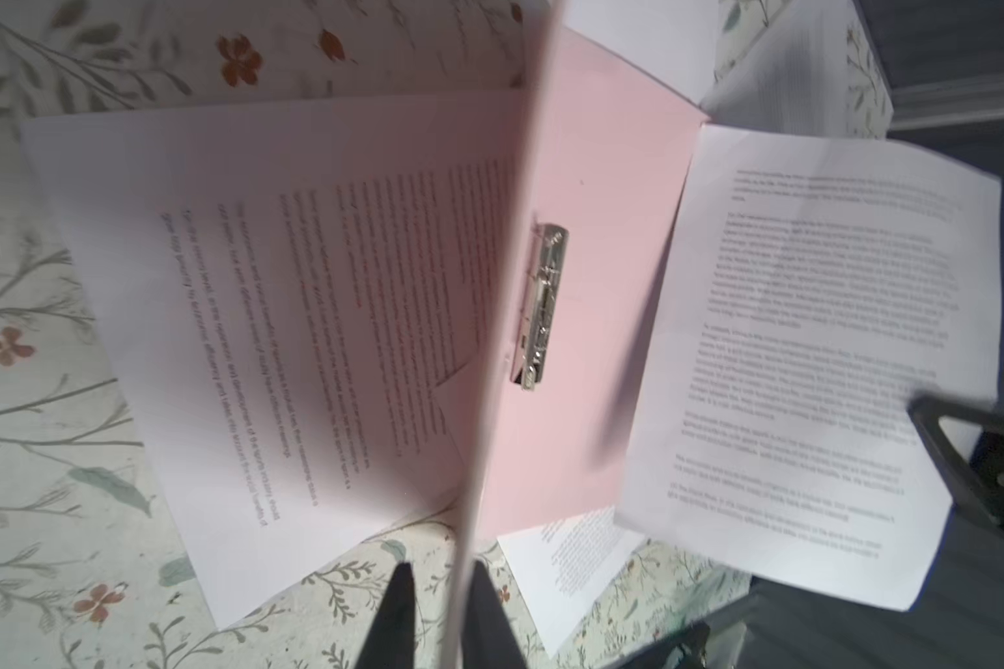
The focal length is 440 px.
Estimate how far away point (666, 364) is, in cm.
34.8
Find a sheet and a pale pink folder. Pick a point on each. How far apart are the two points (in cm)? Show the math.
Sheet: pixel (829, 307), depth ≈ 31.1 cm
Pale pink folder: pixel (607, 152), depth ≈ 29.7 cm
Difference across the image ≈ 18.9 cm
Depth difference = 31.1 − 29.7 = 1.4 cm
Straight-line distance = √(difference across the image² + depth difference²) = √(18.9² + 1.4²) = 19.0 cm
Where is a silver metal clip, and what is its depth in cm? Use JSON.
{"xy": [551, 239], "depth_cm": 27.6}
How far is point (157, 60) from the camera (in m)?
0.154
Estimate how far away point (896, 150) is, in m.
0.301
